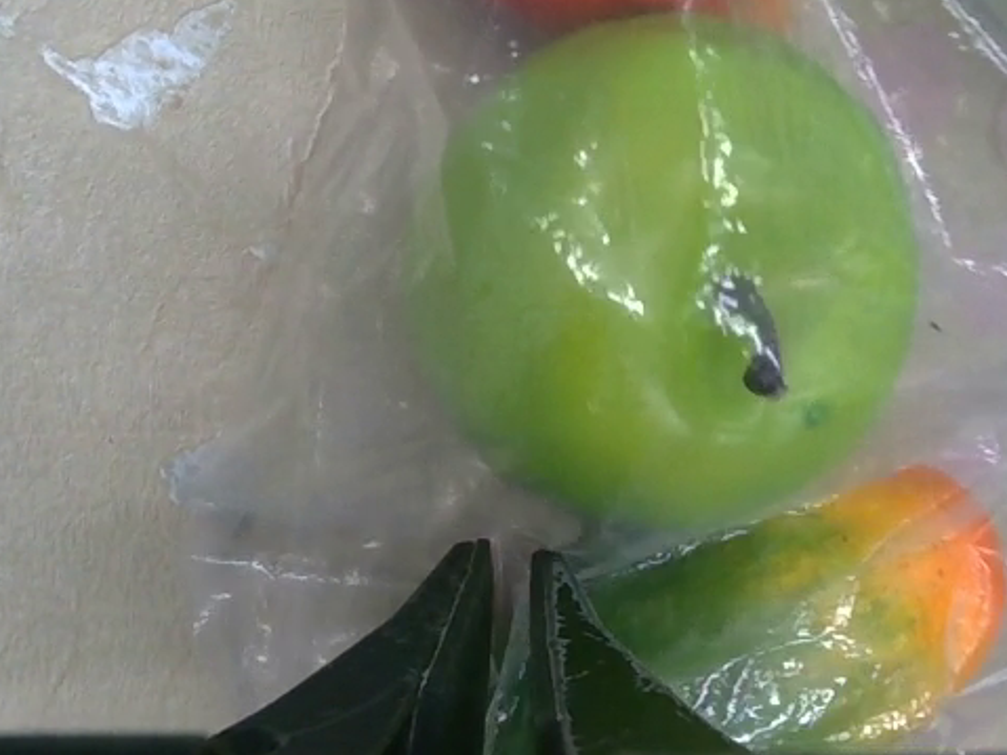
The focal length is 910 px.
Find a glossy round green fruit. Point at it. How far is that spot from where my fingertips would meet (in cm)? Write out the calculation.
Where the fingertips would meet: at (511, 564), depth ≈ 14.8 cm
Glossy round green fruit: at (663, 305), depth ≈ 11.3 cm
Forward = object depth - fingertip depth = 11.3 - 14.8 = -3.5 cm
Right of the fingertips ≈ 2.1 cm
Down from the fingertips ≈ -3.8 cm
Distance = √(forward² + right² + down²) = √((-3.5)² + 2.1² + (-3.8)²) = 5.6 cm
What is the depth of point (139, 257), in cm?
15.4
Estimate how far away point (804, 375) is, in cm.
11.9
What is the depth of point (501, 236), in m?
0.114
